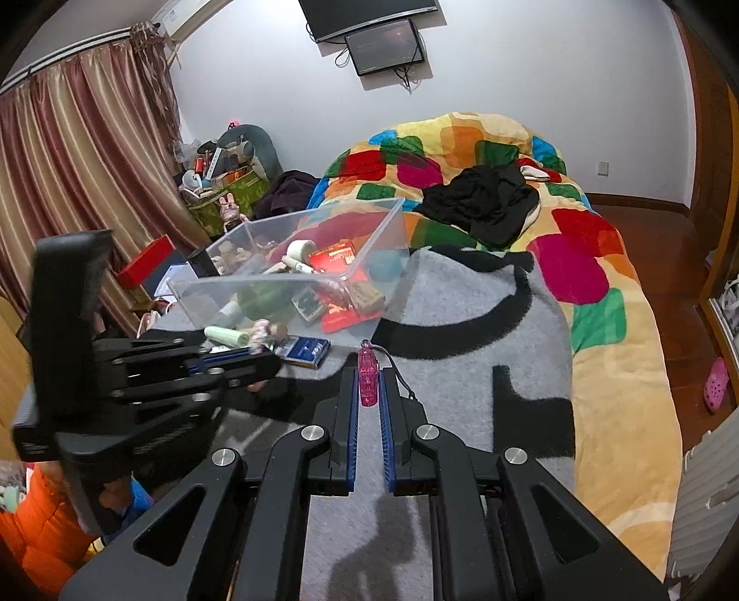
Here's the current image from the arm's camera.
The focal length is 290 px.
- depth reading for the point at x=436, y=113: 53.2 inches
- the point at x=508, y=166 / the point at x=524, y=96 distance: 40.7 inches
- range the point at x=360, y=158 to the point at x=436, y=113: 37.2 inches
- the point at x=532, y=326–the point at x=365, y=119 distance: 68.9 inches
- the point at x=508, y=166 distance from viewpoint: 26.1 inches
- the point at x=365, y=119 or the point at x=360, y=158 in front: the point at x=360, y=158
- depth gap the point at x=524, y=96 vs the point at x=532, y=326: 35.1 inches
- range to the point at x=337, y=419: 3.3 inches
